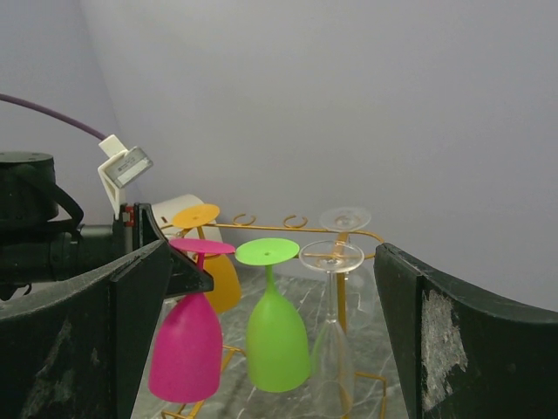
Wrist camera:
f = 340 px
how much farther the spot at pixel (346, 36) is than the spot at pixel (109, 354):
21 inches
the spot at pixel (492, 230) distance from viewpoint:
26 inches
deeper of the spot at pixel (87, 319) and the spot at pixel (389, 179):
the spot at pixel (389, 179)
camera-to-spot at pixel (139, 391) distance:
25 inches
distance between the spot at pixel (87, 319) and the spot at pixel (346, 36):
26 inches
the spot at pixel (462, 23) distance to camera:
22 inches
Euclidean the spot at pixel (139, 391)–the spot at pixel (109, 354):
26 inches
